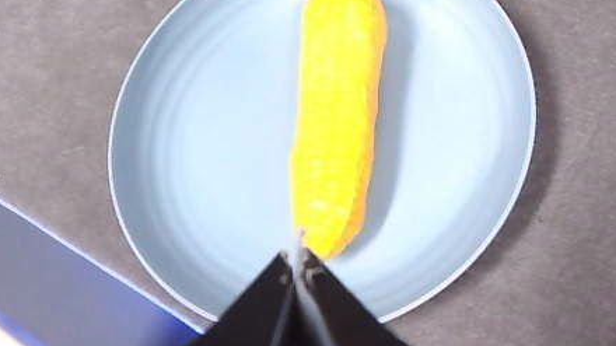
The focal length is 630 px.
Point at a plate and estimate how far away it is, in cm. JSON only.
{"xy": [186, 133], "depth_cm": 32.6}
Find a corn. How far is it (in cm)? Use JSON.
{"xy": [339, 115], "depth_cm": 27.3}
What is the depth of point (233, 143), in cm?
31.7
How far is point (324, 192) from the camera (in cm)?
26.2
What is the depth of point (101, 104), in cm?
35.6
